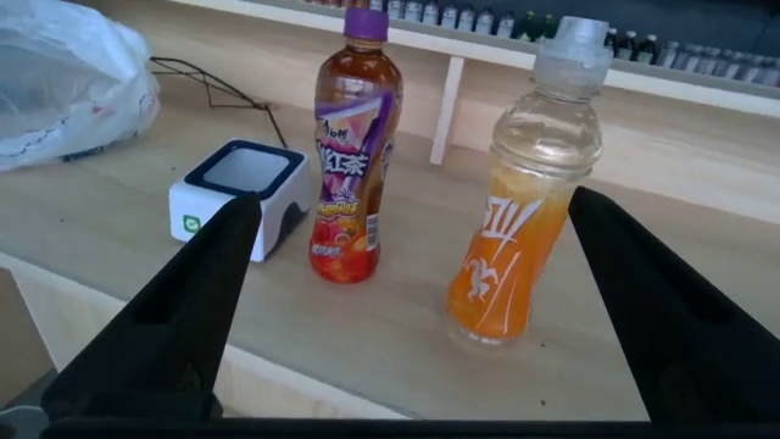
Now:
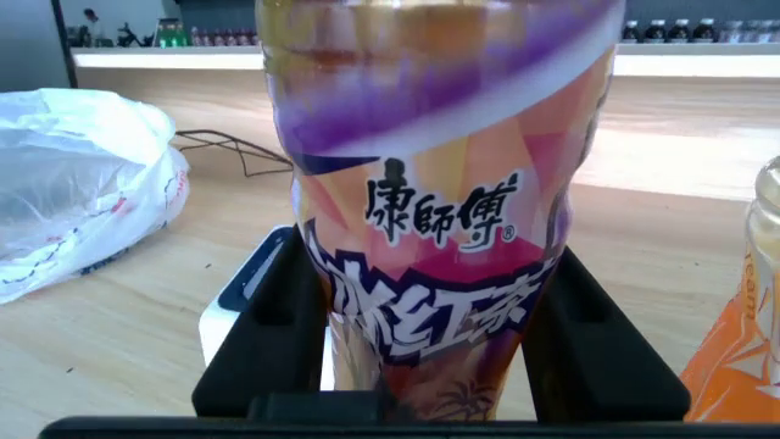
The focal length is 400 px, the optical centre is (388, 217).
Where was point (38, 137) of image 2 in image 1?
[22, 39]
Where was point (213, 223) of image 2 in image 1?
[179, 139]
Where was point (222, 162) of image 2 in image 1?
[189, 91]
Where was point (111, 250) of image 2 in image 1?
[91, 145]
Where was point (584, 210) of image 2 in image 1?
[479, 168]
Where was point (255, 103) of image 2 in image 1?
[221, 41]
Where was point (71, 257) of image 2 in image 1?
[58, 144]
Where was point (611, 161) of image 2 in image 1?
hidden
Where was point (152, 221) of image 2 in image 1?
[127, 127]
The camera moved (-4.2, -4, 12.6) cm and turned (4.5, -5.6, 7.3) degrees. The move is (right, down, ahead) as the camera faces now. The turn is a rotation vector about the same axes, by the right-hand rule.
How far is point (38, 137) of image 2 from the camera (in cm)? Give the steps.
Same point in image 1: (22, 39)
Lens distortion: small
Without the rotation = (22, 39) rotated by (-4.5, 5.6, -7.3) degrees = (81, 128)
Shift in x = 81 - 38 = 43 px
Pixels from centre = 81 - 388 = -307 px
Depth = (focal length · move right - pixels from centre · move ahead) / shift = (400 · (-4.2) - (-307) · 12.6) / 43 = (-1680 - (-3868.2)) / 43 = 2188.2 / 43 = 50.9 cm
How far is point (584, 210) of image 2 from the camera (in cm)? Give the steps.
Same point in image 1: (479, 168)
Lens distortion: small
Without the rotation = (479, 168) rotated by (-4.5, 5.6, -7.3) degrees = (515, 185)
Shift in x = 515 - 584 = -69 px
Pixels from centre = 515 - 388 = 127 px
Depth = (focal length · move right - pixels from centre · move ahead) / shift = (400 · (-4.2) - 127 · 12.6) / (-69) = (-1680 - 1600.2) / (-69) = -3280.2 / (-69) = 47.5 cm
